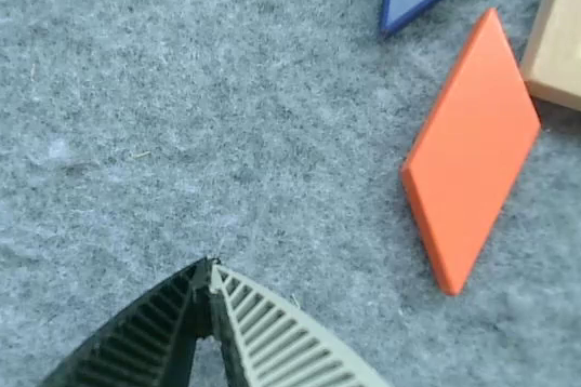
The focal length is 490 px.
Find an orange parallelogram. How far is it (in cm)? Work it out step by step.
Pixel: (473, 154)
Edge pixels: (423, 127), (517, 174)
Size in pixels = sqrt((517 - 423)**2 + (174 - 127)**2) = 105 px
Real size ~ 2.6 cm
Distance from the camera = focal length * real size / size in pixels = 490 * 2.6 / 105 = 12.1 cm
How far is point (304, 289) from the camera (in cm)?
13.2
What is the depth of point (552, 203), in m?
0.130
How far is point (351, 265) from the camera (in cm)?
13.2
